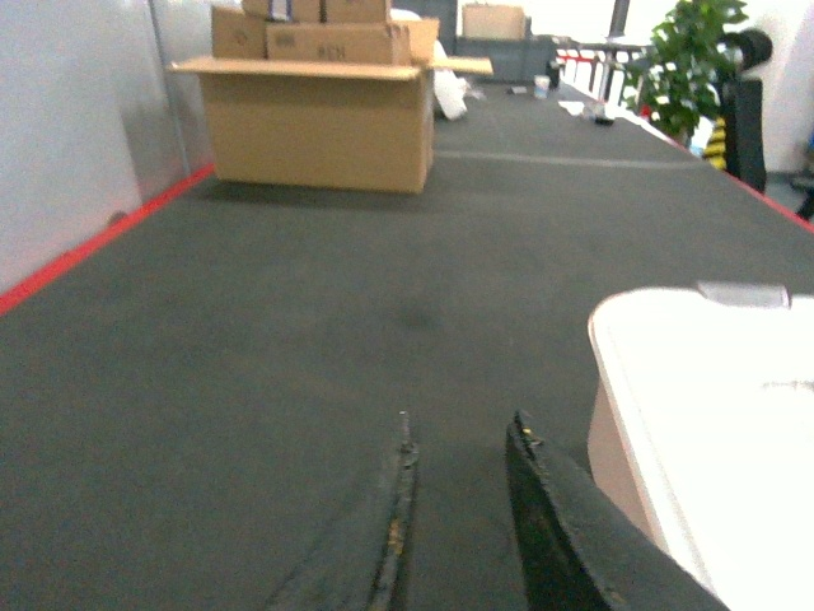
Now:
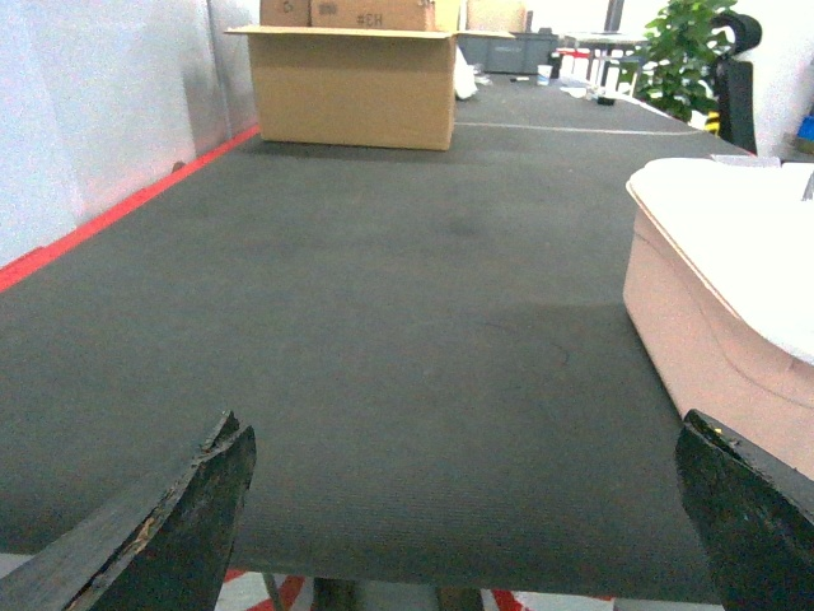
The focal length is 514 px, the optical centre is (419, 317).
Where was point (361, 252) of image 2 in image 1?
[288, 355]
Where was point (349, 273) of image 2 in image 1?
[265, 391]
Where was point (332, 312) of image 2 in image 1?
[228, 461]
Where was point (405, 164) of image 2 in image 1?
[368, 215]
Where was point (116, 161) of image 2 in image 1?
[28, 226]
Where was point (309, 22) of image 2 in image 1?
[266, 54]
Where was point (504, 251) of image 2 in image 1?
[457, 353]
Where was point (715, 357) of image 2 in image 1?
out of view
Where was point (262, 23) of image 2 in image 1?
[215, 54]
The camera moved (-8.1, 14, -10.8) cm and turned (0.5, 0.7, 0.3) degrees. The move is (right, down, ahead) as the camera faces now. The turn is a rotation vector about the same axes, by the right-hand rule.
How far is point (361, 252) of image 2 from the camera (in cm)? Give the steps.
Match in image 1: (288, 355)
Lens distortion: small
Without the rotation = (288, 355) rotated by (-0.5, -0.7, -0.3) degrees = (281, 360)
Parallax in y = 360 - 252 = 108 px
Pixels from centre = 360 - 317 = 43 px
Depth = (focal length · move down - pixels from centre · move ahead) / parallax = (514 · 14 - 43 · (-10.8)) / 108 = (7196 - (-464.4)) / 108 = 7660.4 / 108 = 70.9 cm
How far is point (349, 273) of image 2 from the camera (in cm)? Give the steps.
Match in image 1: (265, 391)
Lens distortion: small
Without the rotation = (265, 391) rotated by (-0.5, -0.7, -0.3) degrees = (258, 397)
Parallax in y = 397 - 273 = 124 px
Pixels from centre = 397 - 317 = 80 px
Depth = (focal length · move down - pixels from centre · move ahead) / parallax = (514 · 14 - 80 · (-10.8)) / 124 = (7196 - (-864)) / 124 = 8060 / 124 = 65.0 cm
